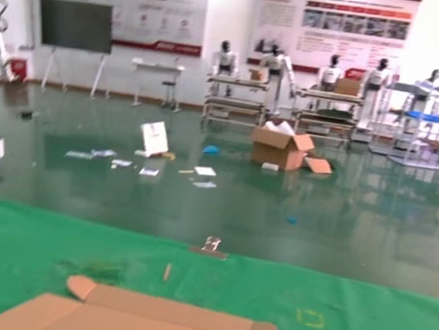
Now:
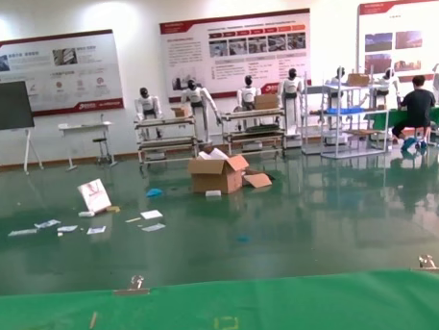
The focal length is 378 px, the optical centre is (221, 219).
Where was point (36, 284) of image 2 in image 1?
[81, 208]
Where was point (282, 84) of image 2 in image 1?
[369, 72]
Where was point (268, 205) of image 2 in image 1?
[318, 193]
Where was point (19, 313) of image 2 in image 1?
[91, 242]
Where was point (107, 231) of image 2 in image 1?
[157, 175]
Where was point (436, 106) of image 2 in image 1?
out of view
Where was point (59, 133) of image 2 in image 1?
[131, 66]
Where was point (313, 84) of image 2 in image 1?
[401, 80]
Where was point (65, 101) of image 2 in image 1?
[145, 36]
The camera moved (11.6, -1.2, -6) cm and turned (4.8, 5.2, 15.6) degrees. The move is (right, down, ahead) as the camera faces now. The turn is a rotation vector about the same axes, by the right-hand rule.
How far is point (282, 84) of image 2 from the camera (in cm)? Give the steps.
In image 1: (369, 72)
Lens distortion: small
Corrected for the turn = (369, 72) rotated by (-4.8, -5.2, -15.6) degrees = (289, 83)
Parallax in x = 289 - 282 = 7 px, too small to triangulate
Depth ≈ 664.2 cm
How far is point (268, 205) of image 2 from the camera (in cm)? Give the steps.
In image 1: (318, 193)
Lens distortion: small
Corrected for the turn = (318, 193) rotated by (-4.8, -5.2, -15.6) degrees = (276, 205)
Parallax in x = 276 - 268 = 8 px, too small to triangulate
Depth ≈ 408.4 cm
